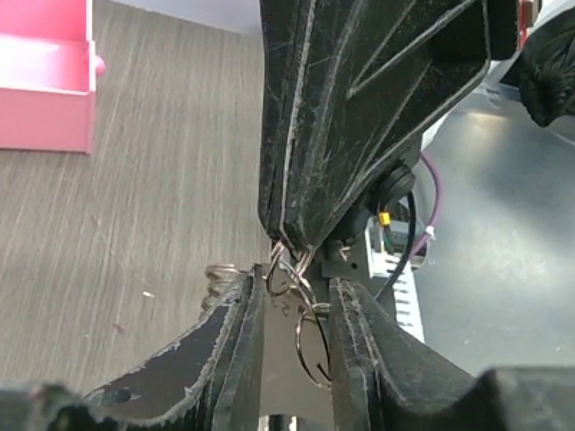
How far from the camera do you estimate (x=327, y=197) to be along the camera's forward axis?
0.13 meters

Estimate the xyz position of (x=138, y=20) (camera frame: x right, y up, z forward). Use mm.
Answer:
(-161, 211, 619)

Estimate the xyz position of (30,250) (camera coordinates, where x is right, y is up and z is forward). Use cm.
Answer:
(-19.1, -2.6, 42.7)

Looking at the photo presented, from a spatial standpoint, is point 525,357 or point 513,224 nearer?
point 525,357

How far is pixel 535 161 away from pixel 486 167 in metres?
0.08

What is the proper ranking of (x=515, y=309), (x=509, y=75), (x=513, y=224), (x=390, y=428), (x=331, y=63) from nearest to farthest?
(x=390, y=428) < (x=331, y=63) < (x=515, y=309) < (x=513, y=224) < (x=509, y=75)

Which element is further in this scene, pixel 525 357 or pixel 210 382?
pixel 525 357

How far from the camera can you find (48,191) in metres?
0.46

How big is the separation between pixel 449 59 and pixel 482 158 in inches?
20.65

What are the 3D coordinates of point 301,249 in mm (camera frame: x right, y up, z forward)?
(3, -8, 131)

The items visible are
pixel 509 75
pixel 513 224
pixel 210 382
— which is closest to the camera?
pixel 210 382

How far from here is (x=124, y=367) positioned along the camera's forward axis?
0.40 m

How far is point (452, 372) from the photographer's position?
0.08 m

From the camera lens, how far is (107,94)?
542 mm

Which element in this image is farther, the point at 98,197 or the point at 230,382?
the point at 98,197

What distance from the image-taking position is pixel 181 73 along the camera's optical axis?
58.9 cm

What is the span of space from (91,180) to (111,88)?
116 millimetres

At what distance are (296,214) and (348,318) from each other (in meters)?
0.03

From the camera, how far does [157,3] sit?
65.3 centimetres

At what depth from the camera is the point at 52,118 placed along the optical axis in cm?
45.2

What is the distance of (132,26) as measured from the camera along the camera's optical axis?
0.61m

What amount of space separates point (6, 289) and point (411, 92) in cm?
35.1

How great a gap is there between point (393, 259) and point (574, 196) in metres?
0.29
